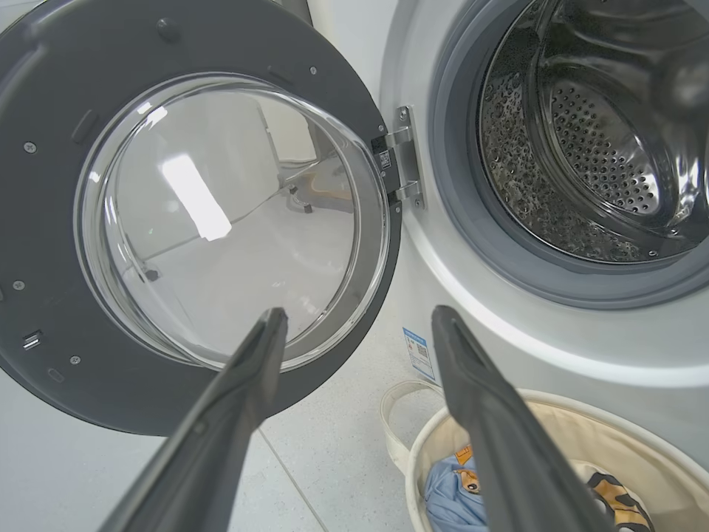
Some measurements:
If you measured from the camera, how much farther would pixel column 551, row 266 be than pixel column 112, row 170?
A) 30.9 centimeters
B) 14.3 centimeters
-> B
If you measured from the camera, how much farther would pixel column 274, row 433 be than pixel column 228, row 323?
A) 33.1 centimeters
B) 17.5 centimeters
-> A
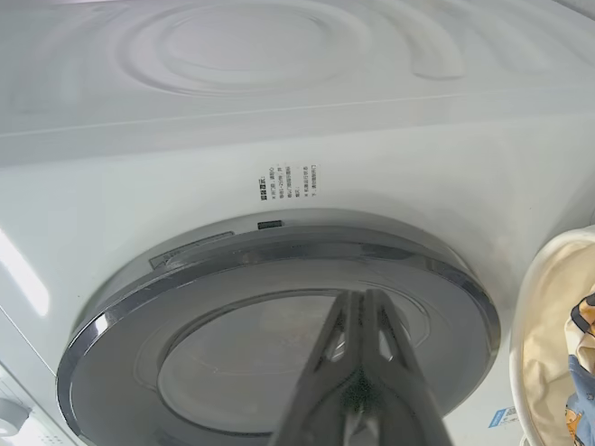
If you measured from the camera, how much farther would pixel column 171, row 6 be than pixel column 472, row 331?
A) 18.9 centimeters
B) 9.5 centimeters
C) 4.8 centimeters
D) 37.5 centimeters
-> A
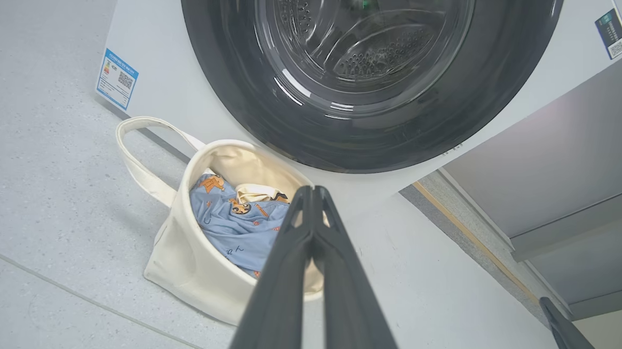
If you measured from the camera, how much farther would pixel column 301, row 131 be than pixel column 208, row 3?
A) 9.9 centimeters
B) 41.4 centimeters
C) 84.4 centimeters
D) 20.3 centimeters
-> A
